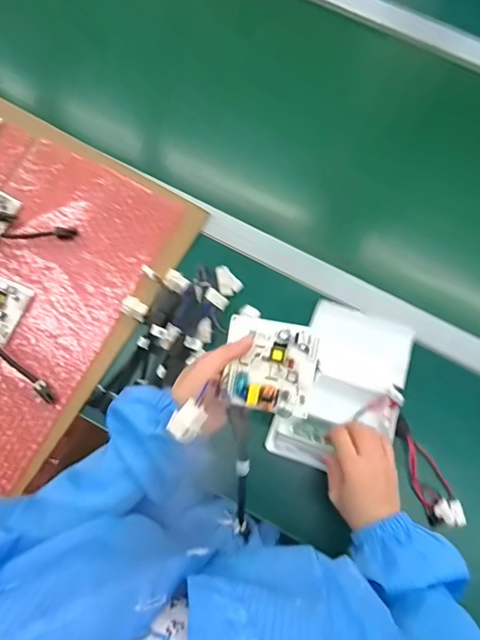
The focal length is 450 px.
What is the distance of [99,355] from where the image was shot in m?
0.606

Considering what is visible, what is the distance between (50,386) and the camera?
1.948ft

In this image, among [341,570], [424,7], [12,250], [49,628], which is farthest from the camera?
[424,7]

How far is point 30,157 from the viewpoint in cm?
69.7

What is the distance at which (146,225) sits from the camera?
0.655 m

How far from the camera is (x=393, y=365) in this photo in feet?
1.835

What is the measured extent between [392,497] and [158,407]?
251 mm

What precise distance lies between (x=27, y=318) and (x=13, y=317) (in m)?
0.019

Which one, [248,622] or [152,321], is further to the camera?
[152,321]

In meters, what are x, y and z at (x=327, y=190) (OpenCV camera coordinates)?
(0.328, -0.470, 1.690)

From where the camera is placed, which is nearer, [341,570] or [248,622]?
[248,622]

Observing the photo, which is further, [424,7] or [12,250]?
[424,7]

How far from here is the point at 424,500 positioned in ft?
1.713

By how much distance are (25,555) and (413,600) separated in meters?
0.317

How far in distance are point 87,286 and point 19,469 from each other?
9.88 inches

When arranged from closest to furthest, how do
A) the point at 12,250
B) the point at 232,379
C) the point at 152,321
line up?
the point at 232,379, the point at 152,321, the point at 12,250

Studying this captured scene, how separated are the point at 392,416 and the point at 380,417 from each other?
0.015 m

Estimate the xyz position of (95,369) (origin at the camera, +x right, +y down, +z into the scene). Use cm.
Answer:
(-18.9, 6.8, 60.2)

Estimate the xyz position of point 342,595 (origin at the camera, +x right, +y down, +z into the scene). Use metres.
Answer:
(0.072, 0.194, 0.293)

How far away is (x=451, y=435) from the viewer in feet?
2.384

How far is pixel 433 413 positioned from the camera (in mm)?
765

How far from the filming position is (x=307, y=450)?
53.1cm

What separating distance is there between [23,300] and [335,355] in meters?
0.423
